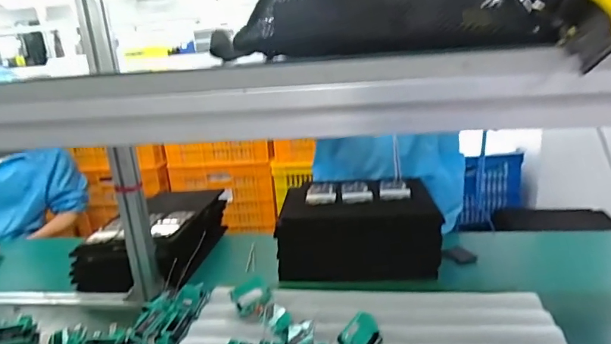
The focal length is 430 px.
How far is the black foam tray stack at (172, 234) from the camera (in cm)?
106.9
